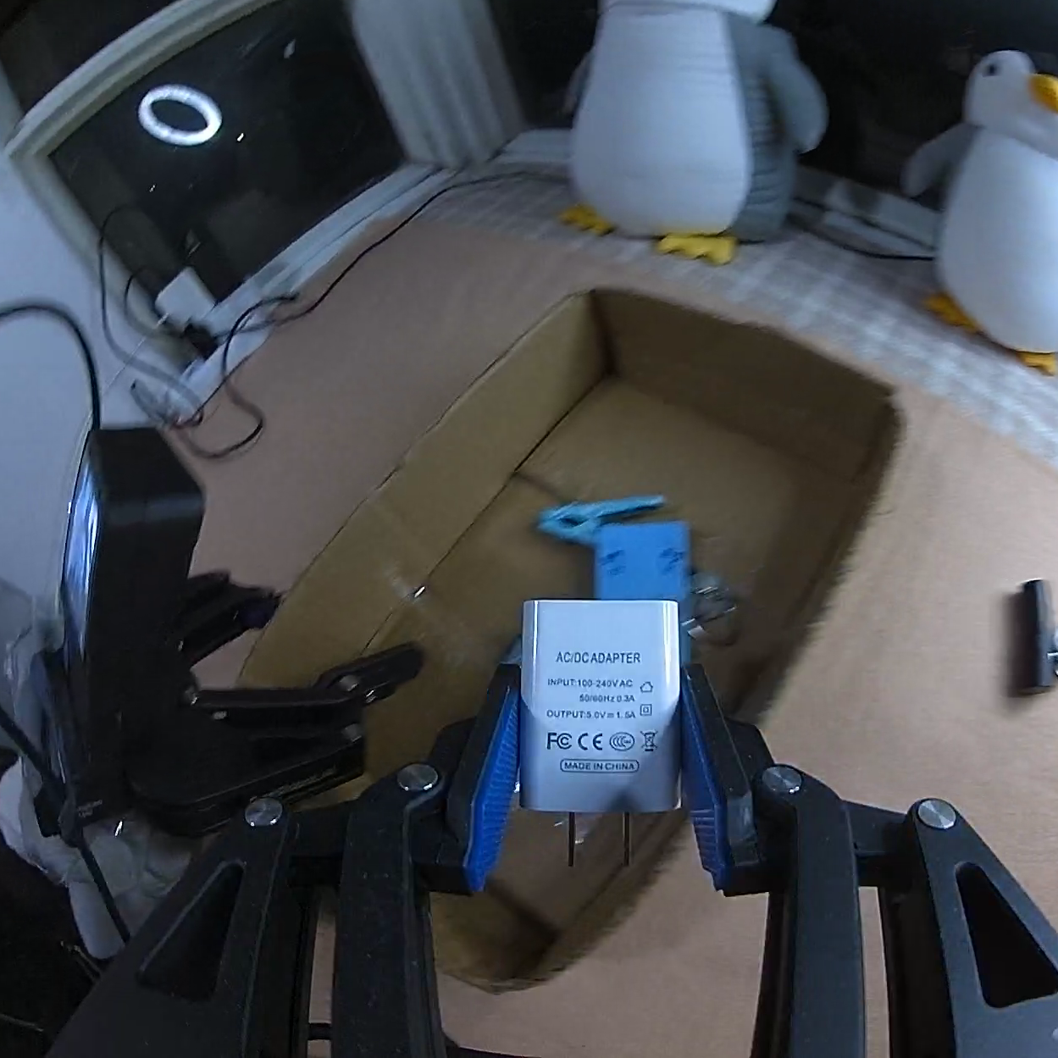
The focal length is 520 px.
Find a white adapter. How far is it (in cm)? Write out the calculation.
Position in the image: (597, 661)
Endpoints: (522, 706), (676, 707)
Span in pixels = √((676 - 522)² + (707 - 706)²) = 154 px
Real span ≈ 3.2 cm
Distance from the camera = focal length · real span / span in pixels = 520 · 3.2 / 154 = 10.8 cm
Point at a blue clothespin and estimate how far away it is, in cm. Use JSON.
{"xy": [574, 520], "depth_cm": 24.3}
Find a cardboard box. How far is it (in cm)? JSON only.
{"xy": [767, 444], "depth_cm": 25.1}
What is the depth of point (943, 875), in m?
0.050
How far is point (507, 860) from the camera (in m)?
0.184
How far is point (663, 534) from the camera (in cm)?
22.4
